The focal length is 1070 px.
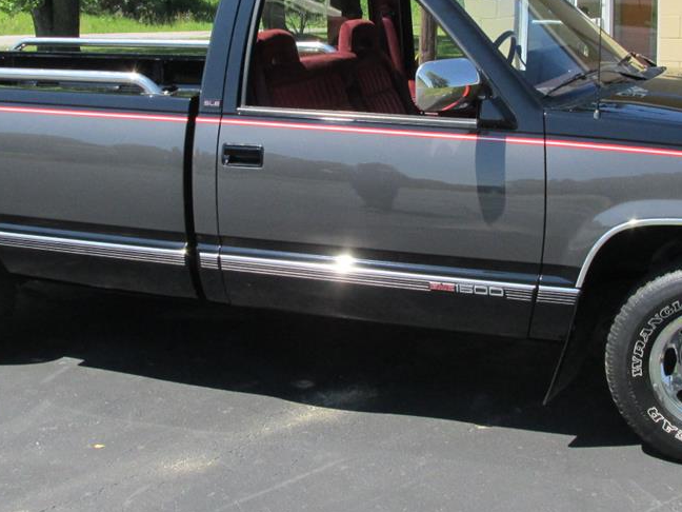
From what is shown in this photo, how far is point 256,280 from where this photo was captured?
4725mm

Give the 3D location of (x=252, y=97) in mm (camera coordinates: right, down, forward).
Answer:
(-393, -700, 4694)

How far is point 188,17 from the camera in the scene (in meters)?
56.7

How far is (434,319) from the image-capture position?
4456mm

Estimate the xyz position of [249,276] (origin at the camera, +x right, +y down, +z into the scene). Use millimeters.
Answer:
(-399, 87, 4731)

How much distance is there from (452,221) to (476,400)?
1.06 m

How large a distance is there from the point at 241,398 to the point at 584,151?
2031 mm

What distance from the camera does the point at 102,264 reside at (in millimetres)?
5060

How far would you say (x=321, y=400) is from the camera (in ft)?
16.5

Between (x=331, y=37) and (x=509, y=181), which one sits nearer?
(x=509, y=181)

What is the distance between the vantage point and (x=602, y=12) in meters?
10.5

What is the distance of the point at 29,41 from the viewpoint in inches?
288

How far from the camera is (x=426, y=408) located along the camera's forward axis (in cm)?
489

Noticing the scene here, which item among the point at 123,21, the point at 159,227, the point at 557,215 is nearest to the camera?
the point at 557,215

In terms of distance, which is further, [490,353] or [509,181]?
[490,353]

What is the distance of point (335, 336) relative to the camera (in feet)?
19.3

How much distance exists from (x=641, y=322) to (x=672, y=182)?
0.56 meters

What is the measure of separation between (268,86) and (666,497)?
2377 mm

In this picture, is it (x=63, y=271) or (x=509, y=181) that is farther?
(x=63, y=271)

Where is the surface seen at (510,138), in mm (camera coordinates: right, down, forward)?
(663, -457, 4138)

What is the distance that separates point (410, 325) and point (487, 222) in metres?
0.59

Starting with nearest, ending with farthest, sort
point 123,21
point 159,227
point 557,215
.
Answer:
point 557,215 < point 159,227 < point 123,21

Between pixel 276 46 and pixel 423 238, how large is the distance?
1205mm
